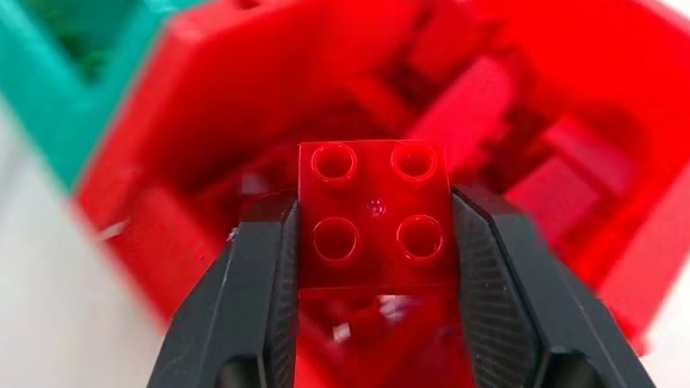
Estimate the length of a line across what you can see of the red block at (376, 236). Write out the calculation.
True span: about 3.0 cm
Endpoints: (375, 140), (378, 291)
Span in pixels = sqrt((378 - 375)^2 + (291 - 140)^2) = 151 px
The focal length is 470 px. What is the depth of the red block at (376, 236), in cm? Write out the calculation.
Distance = focal length * true span / span in pixels = 470 * 3.0 / 151 = 9.3 cm
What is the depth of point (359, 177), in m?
0.094
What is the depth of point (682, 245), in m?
0.100
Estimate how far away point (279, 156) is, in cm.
14.0
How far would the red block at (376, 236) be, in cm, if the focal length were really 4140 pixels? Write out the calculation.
Distance = focal length * true span / span in pixels = 4140 * 3.0 / 151 = 82.3 cm
